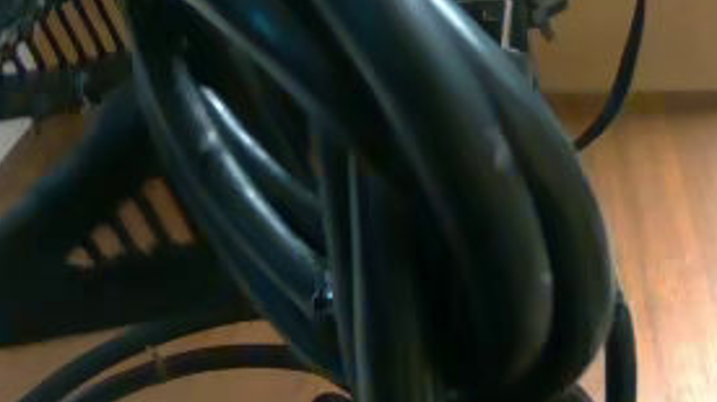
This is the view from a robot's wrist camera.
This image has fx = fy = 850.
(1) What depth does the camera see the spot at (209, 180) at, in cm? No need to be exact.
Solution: 10cm
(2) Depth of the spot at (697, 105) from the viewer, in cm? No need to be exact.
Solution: 87cm
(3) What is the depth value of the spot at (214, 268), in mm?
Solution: 136mm
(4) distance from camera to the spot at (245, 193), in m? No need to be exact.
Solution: 0.10m
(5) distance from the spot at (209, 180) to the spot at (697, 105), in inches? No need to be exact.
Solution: 34in
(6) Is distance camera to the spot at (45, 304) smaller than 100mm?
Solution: No
